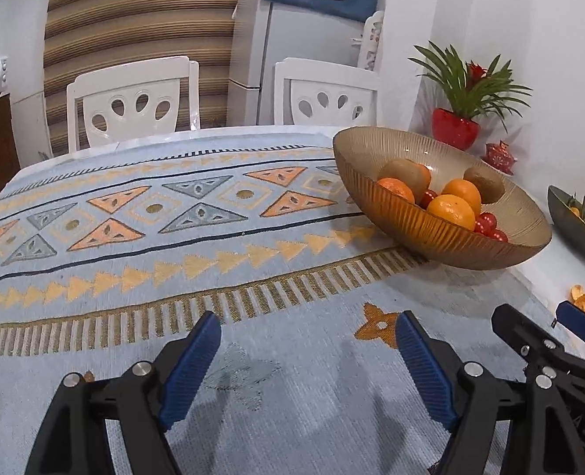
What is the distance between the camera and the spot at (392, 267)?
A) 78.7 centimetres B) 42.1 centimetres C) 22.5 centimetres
C
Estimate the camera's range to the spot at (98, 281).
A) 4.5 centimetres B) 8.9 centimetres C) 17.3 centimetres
C
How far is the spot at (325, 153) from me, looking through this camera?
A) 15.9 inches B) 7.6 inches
A
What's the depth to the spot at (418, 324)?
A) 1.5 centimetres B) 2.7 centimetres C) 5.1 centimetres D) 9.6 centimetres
D
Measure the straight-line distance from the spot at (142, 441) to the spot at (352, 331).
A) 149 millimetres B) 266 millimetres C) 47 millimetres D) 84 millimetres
A
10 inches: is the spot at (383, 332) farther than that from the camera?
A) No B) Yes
A
